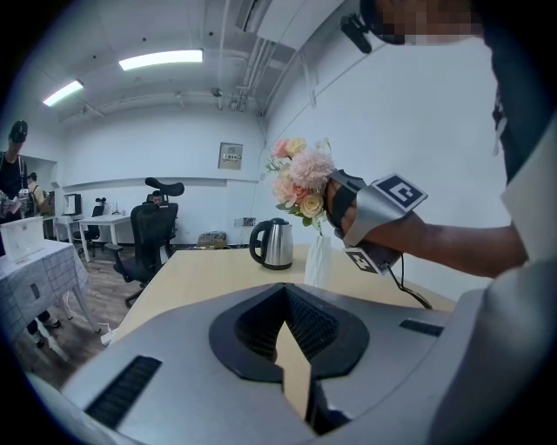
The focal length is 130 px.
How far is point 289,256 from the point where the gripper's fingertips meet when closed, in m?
0.489

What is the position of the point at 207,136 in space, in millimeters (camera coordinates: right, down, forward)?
(-1442, -1690, 2125)

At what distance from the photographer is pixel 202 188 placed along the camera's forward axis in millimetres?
2332

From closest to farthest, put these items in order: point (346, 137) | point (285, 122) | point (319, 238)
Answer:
point (319, 238)
point (346, 137)
point (285, 122)

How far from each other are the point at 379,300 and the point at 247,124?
323.7 cm

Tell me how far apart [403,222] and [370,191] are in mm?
53

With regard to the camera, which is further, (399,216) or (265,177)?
(265,177)

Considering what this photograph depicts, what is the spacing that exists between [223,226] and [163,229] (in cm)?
170.5

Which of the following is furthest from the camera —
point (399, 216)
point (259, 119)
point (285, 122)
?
point (259, 119)

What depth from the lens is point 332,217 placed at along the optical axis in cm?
21.7

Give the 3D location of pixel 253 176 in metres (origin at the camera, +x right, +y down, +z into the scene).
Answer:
(-0.562, -0.945, 2.603)

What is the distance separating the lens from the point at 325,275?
1.113ft

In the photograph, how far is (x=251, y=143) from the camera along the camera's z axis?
8.105ft

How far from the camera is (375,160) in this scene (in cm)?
58.7

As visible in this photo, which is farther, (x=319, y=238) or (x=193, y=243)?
(x=193, y=243)

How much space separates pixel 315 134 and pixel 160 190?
4.492 feet

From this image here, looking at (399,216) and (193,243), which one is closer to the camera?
(399,216)

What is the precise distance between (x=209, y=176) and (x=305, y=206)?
2662mm

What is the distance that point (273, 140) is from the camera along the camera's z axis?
82.13 inches

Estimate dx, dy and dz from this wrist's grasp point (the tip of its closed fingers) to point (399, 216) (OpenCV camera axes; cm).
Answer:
(11.8, -5.8, 0.1)

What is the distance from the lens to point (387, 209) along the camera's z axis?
121 millimetres

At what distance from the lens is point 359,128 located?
64.5 cm

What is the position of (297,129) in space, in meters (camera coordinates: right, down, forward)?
(0.189, -1.080, 1.341)

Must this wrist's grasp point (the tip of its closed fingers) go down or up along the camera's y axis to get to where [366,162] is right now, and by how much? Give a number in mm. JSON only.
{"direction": "up", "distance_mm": 391}

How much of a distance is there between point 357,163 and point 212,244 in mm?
2383

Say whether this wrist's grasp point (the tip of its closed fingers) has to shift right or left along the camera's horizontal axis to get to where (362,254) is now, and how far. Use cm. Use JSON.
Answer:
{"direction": "right", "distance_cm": 13.1}

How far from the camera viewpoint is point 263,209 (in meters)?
2.515
